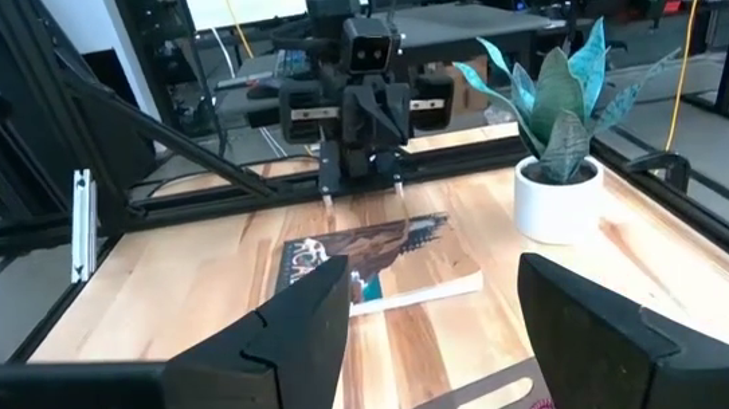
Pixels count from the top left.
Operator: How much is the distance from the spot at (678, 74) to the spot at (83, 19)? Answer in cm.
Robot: 429.9
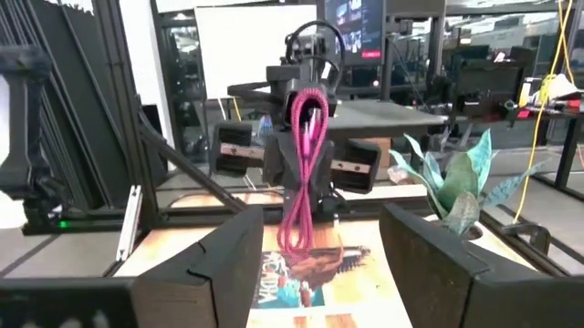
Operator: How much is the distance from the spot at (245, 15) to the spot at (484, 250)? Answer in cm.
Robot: 307.5
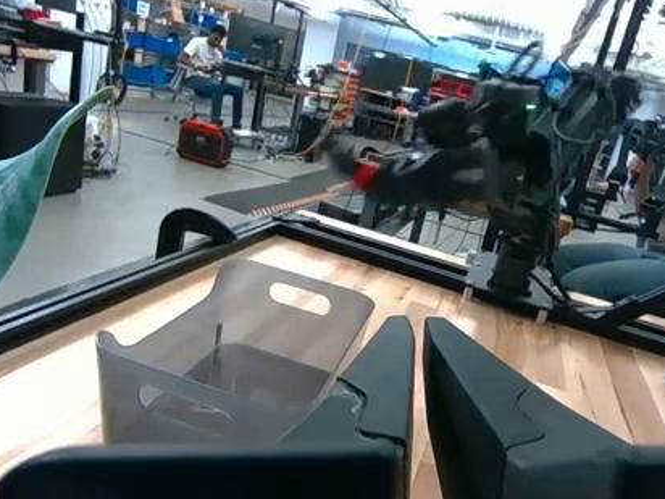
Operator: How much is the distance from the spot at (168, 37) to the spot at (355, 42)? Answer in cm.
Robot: 176.5
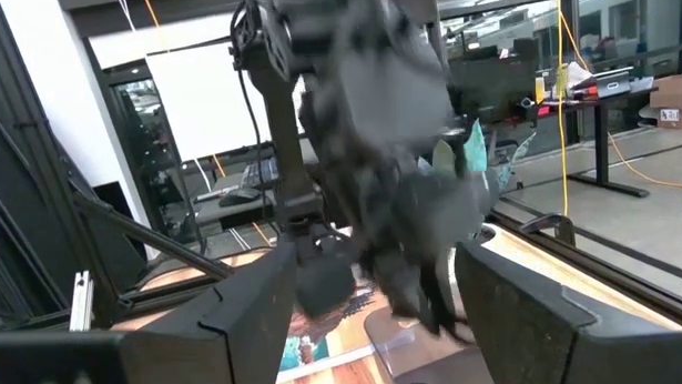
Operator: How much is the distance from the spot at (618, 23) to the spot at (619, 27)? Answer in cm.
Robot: 3.6
